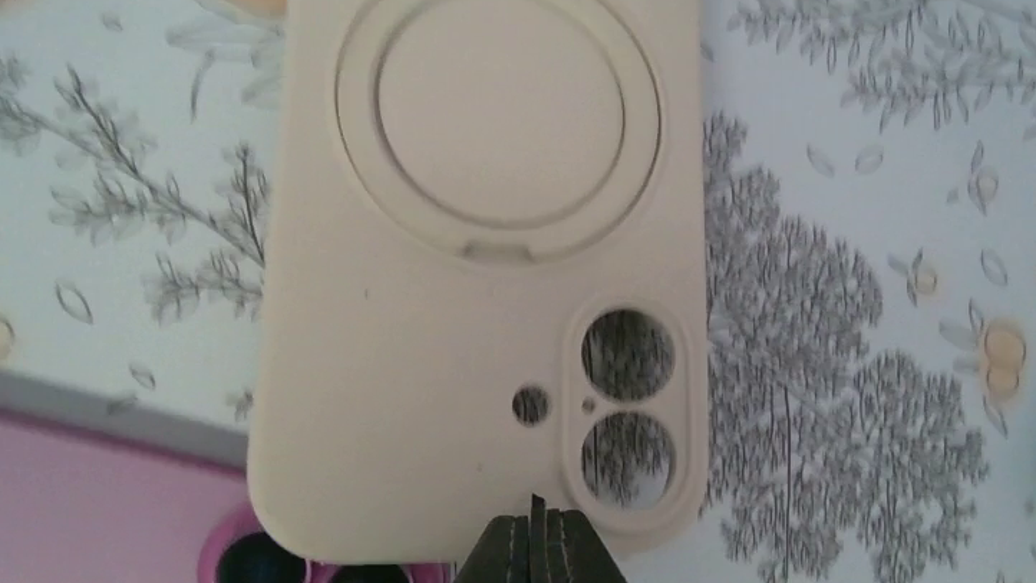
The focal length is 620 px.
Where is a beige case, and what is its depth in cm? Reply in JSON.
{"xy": [488, 185], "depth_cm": 10.2}
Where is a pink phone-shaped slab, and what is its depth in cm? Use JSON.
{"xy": [73, 524], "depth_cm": 10.6}
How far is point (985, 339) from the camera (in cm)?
13.7
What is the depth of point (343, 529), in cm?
9.3
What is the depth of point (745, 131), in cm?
13.2
